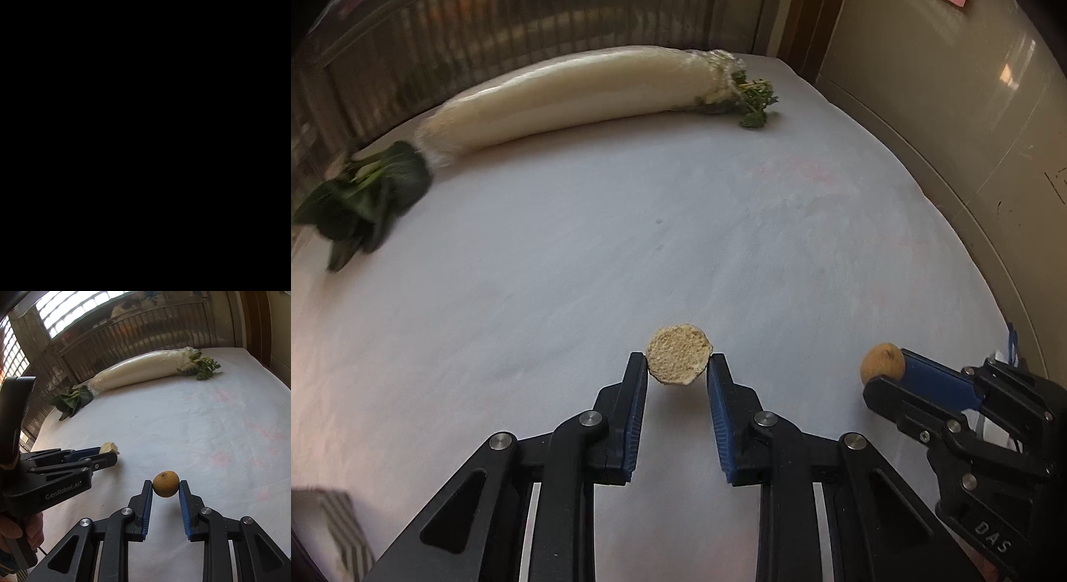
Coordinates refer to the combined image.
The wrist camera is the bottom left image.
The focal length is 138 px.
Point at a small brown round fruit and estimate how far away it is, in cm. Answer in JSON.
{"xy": [165, 487], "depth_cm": 11.5}
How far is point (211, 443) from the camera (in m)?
0.17
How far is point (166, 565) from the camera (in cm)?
10.4
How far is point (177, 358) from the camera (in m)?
0.25
